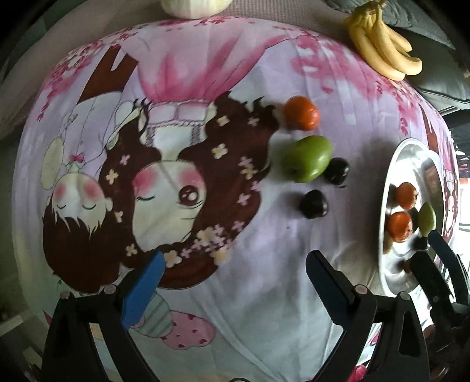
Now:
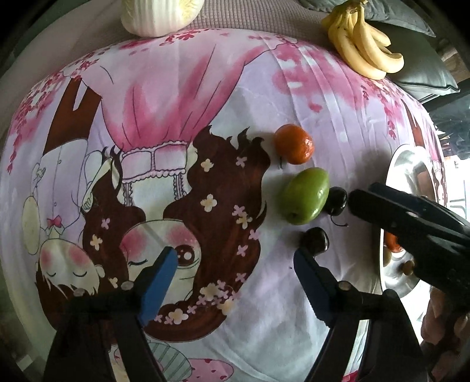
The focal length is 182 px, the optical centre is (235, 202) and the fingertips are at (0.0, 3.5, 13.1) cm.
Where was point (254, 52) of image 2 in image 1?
[276, 39]
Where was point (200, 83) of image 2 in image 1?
[226, 58]
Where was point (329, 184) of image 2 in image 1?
[332, 153]
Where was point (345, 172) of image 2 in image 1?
[350, 150]
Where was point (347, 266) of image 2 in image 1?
[346, 241]
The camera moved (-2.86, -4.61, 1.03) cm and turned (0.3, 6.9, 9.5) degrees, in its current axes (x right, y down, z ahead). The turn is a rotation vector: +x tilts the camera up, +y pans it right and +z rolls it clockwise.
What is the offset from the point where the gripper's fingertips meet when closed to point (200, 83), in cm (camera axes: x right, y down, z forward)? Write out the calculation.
In image 1: (226, 58)
Lens distortion: too large to triangulate
Depth by eye ≈ 15.4 cm
Right of the camera ≈ -3.6 cm
Down from the camera ≈ -12.2 cm
From the fingertips = (right, down, depth) − fingertips = (-3.6, -12.2, 15.4) − (0.0, 3.5, 13.1) = (-3.6, -15.7, 2.3) cm
Between the fingers? no
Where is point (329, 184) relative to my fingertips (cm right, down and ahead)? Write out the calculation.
In image 1: (332, 153)
Lens distortion: too large to triangulate
Depth by eye ≈ 17.7 cm
Right of the camera ≈ 10.2 cm
Down from the camera ≈ -1.9 cm
From the fingertips = (right, down, depth) − fingertips = (10.2, -1.9, 17.7) − (0.0, 3.5, 13.1) = (10.2, -5.4, 4.6) cm
Between the fingers? no
